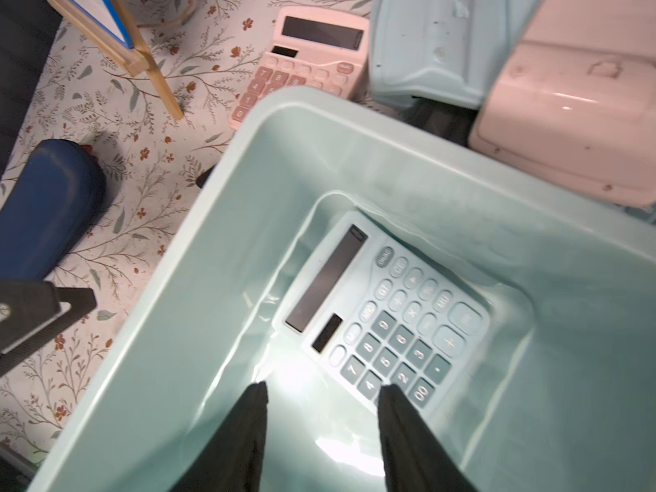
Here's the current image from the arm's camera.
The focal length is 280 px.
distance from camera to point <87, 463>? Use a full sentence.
The scene depth at point <87, 463> is 6.1 inches.
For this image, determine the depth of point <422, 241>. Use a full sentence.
Point <422, 241> sits 8.8 inches from the camera.
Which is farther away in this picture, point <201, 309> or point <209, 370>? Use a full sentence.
Between point <201, 309> and point <209, 370>, the object deeper in the scene is point <209, 370>.
